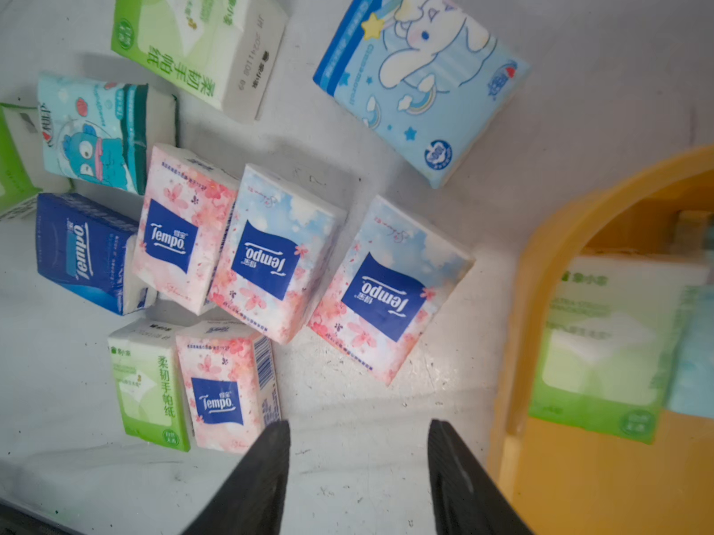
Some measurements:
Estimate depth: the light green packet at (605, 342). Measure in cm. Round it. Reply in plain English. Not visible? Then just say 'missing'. Its depth is about 12 centimeters.
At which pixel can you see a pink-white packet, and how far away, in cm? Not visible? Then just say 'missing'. (388, 292), 14 centimeters
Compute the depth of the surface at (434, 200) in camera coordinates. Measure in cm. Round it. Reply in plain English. The depth is 15 centimeters.
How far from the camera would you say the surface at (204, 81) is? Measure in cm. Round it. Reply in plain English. The surface at (204, 81) sits about 14 centimeters away.
